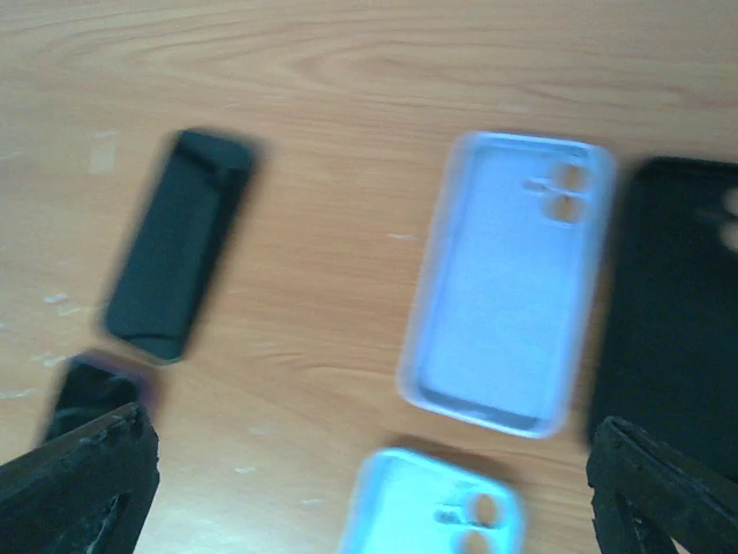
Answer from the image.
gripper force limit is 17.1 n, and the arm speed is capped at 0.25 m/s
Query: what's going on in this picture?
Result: a gripper is over a wooden surface with blue and black phone cases and a couple of other dark objects lying on it.
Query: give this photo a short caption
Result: phone cases on a wooden table
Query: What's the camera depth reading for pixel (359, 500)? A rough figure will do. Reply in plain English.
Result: Approximately 236 millimeters.
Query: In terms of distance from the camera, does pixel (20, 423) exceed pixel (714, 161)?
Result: Yes.
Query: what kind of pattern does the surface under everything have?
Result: it has a wavy wood grain pattern.
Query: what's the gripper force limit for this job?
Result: 17.1 n
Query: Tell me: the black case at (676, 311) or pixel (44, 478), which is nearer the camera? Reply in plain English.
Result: Pixel (44, 478) is nearer the lens.
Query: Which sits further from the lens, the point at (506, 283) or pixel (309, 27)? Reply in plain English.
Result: Pixel (309, 27) is the more distant one.
